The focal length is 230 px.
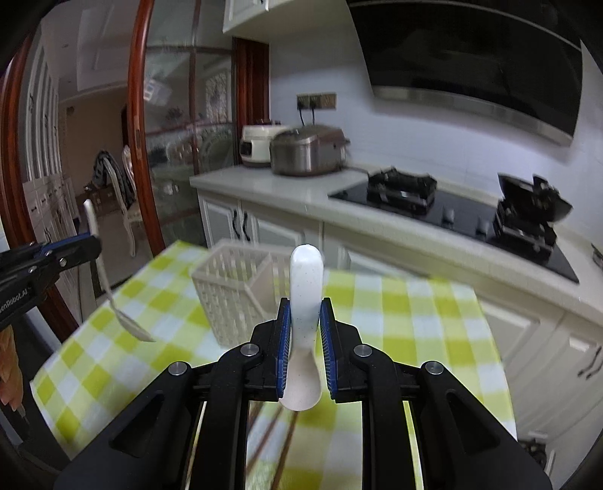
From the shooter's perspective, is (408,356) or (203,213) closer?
(408,356)

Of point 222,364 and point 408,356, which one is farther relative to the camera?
point 408,356

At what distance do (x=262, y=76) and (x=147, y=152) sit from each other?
840 millimetres

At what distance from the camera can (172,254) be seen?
0.57m

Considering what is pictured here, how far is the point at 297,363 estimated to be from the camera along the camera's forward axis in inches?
4.87

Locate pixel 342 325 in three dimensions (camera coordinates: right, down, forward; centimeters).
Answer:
(1.8, 3.4, 10.0)

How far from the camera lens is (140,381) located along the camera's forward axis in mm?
247

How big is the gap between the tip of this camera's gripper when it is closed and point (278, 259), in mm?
178

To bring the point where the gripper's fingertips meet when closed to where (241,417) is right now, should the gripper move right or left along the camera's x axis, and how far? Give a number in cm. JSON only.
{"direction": "left", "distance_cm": 1.8}

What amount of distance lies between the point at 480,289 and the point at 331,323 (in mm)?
516

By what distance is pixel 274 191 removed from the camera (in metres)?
0.74

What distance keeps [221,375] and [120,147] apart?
229.57 inches

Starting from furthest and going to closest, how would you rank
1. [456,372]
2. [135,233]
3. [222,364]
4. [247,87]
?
[135,233] > [247,87] > [456,372] > [222,364]

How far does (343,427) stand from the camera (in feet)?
0.72

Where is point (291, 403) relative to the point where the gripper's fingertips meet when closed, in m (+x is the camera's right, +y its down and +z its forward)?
(-0.009, 0.067, 0.002)

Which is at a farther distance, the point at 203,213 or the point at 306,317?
the point at 203,213

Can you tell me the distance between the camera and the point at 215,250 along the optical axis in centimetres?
30.0

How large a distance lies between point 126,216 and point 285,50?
1962 mm

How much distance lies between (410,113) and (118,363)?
1255mm

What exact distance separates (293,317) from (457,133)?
1042 millimetres

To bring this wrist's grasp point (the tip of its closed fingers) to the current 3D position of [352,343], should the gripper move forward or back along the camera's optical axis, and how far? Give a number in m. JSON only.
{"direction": "back", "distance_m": 0.042}

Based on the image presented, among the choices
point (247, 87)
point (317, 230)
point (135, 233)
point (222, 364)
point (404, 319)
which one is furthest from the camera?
point (135, 233)

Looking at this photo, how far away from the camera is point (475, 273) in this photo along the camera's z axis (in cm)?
41.5

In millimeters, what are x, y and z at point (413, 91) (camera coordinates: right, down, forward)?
(443, -633, 696)

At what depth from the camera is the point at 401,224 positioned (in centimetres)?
51.1

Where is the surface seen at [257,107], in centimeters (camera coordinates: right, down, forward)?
(-29.2, -90.8, 127.8)

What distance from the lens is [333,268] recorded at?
705 millimetres
